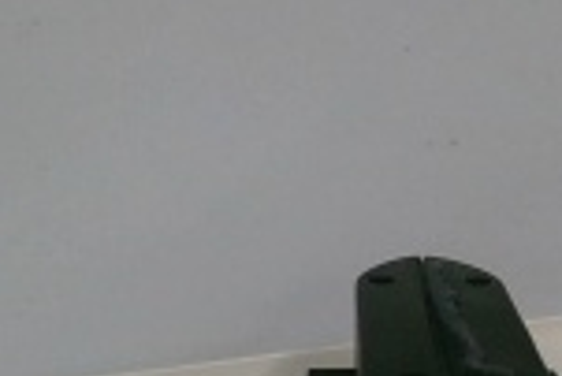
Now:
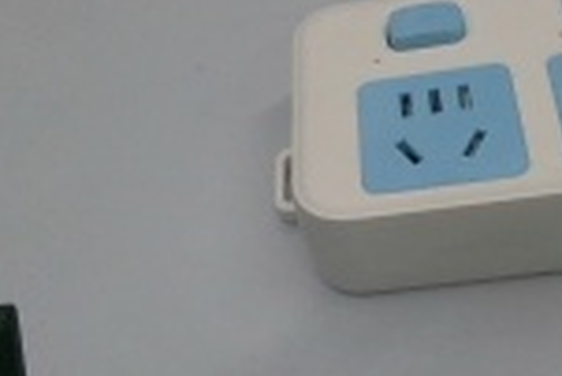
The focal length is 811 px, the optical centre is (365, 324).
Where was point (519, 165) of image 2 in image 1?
out of view
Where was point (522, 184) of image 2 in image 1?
out of view
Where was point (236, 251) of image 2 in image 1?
out of view
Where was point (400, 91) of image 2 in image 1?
out of view
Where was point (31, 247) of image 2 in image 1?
out of view
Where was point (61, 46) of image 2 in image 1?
out of view
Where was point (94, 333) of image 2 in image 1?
out of view
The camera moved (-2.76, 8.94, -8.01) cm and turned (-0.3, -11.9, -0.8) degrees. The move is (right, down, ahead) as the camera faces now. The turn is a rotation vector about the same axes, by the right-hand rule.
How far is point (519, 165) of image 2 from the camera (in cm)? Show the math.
Match in image 1: out of view, so can't triangulate
Depth ≈ 16.5 cm
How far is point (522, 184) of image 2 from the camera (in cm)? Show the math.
Match in image 1: out of view, so can't triangulate
Depth ≈ 16.2 cm
